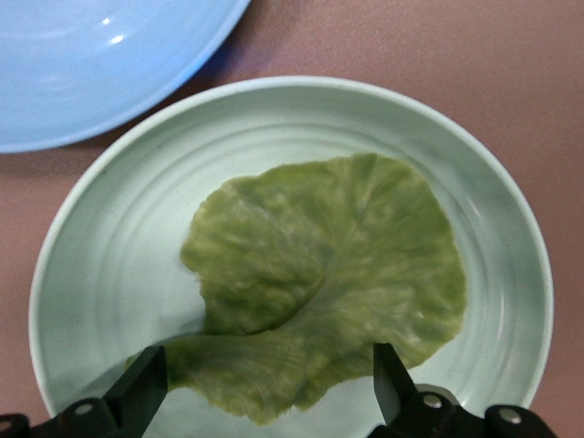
Is the plate at column 114, row 291 leftward or rightward of the gripper?

Left

